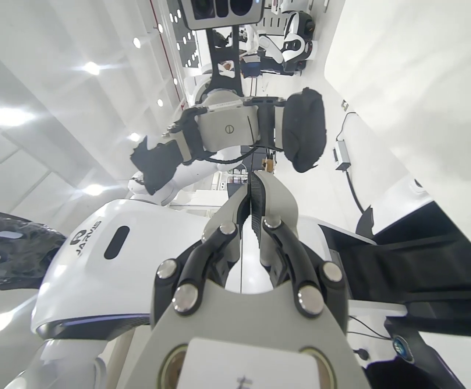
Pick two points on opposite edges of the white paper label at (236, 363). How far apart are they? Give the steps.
Real span ≈ 3.7 cm
Endpoints: (183, 363), (316, 363)
Span in the image = 316 - 183 = 133 px
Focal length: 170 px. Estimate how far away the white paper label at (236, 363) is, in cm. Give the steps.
Depth = focal length · real span / span in the image = 170 · 3.7 / 133 = 4.7 cm
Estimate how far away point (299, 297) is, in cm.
5.6
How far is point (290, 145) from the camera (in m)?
0.136
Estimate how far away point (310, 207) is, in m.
2.233
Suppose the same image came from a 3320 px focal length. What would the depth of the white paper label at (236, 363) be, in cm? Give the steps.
Depth = focal length · real span / span in the image = 3320 · 3.7 / 133 = 92.4 cm
